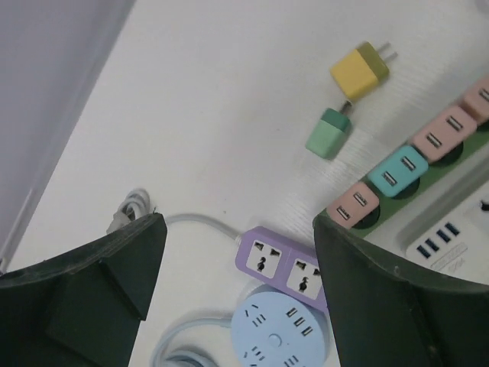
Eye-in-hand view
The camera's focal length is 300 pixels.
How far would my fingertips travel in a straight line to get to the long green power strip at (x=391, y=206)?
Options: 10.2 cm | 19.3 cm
19.3 cm
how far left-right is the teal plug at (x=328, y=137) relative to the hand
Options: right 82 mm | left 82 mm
right 82 mm
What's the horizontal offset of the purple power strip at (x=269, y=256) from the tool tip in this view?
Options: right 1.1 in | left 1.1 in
right 1.1 in
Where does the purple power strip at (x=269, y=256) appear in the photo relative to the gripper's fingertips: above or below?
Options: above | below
below
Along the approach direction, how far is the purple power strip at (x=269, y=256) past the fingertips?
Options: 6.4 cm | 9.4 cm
6.4 cm
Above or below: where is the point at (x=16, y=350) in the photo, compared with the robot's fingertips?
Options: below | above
below
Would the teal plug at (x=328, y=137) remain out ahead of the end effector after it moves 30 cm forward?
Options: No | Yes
No
